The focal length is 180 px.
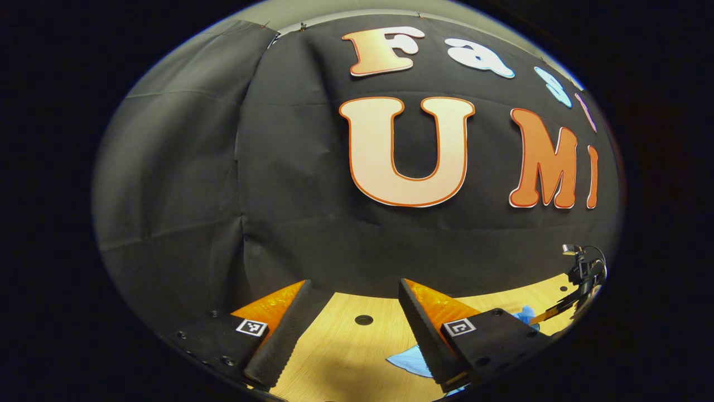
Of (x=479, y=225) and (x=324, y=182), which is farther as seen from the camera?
(x=324, y=182)

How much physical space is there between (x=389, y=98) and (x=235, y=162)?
0.469 metres

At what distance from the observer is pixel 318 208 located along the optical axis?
21.01 inches

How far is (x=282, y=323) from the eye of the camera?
0.076 m

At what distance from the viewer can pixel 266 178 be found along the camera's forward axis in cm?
45.7

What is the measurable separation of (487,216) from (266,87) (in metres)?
0.805

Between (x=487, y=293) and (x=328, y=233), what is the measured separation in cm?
66.0

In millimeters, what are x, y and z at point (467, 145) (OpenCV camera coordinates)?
(277, -169, 360)

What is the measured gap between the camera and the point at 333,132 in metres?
0.509

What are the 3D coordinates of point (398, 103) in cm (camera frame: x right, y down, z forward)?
(11.0, -30.5, 39.0)

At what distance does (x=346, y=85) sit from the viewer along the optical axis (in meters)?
0.423

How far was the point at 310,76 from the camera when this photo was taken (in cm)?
45.9

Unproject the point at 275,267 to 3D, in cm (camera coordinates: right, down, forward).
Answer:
(-26.0, 22.6, 49.5)

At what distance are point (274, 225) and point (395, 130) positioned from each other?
17.81 inches

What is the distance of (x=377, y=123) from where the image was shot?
0.422 metres

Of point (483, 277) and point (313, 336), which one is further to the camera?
point (483, 277)

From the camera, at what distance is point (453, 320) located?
71 millimetres

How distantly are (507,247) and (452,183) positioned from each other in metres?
0.321

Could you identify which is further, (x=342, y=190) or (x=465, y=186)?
(x=342, y=190)

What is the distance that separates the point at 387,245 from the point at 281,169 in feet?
1.307

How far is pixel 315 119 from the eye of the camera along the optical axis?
19.70 inches
